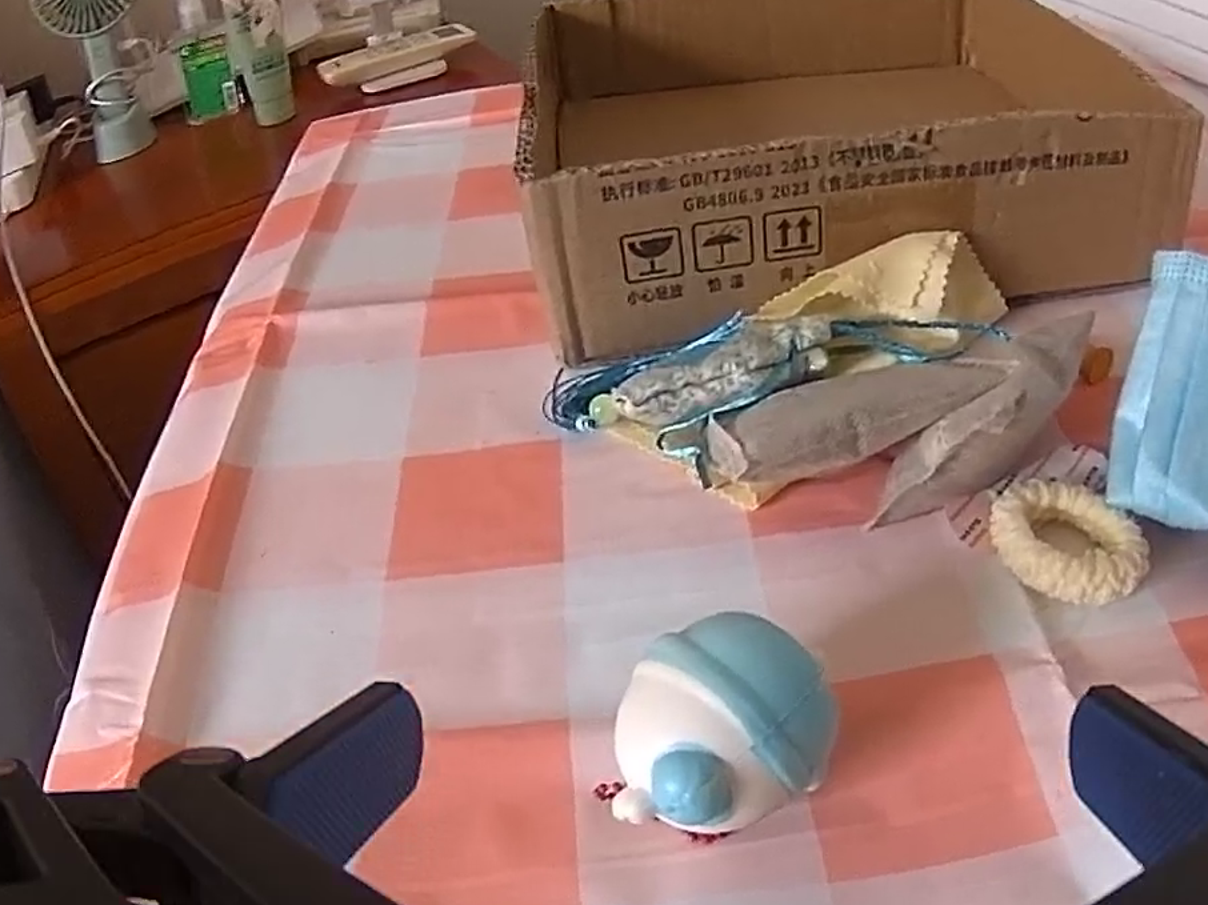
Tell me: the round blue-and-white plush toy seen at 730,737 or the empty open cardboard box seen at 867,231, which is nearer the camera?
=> The round blue-and-white plush toy
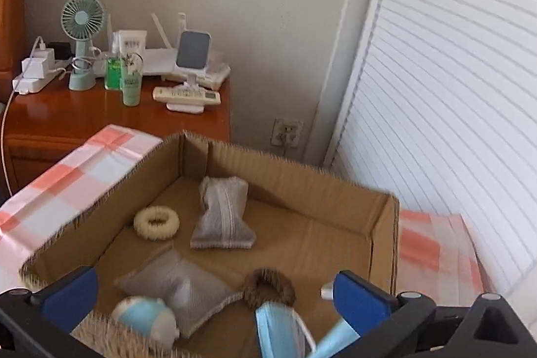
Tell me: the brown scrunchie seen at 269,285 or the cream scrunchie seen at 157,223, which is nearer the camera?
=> The brown scrunchie
